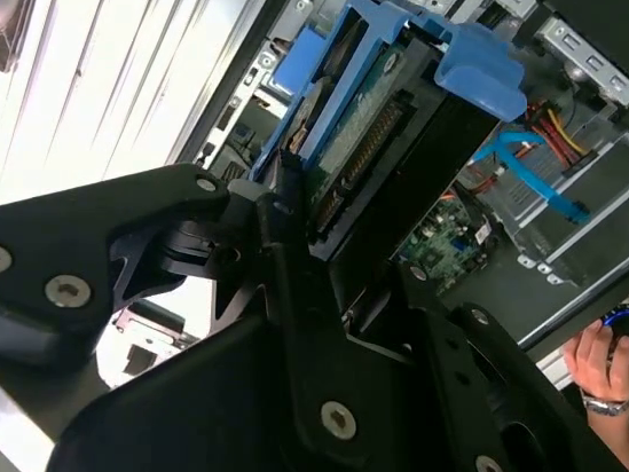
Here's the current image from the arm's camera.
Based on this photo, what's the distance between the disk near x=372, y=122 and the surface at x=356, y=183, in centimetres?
1.6 cm.
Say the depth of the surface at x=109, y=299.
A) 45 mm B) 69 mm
B)
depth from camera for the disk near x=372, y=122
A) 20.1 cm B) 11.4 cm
B)
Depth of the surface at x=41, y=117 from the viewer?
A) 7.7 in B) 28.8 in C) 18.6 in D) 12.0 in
C)
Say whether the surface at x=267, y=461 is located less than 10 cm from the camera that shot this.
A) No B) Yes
B)
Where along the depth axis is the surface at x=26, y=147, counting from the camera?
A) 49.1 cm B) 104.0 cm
A)
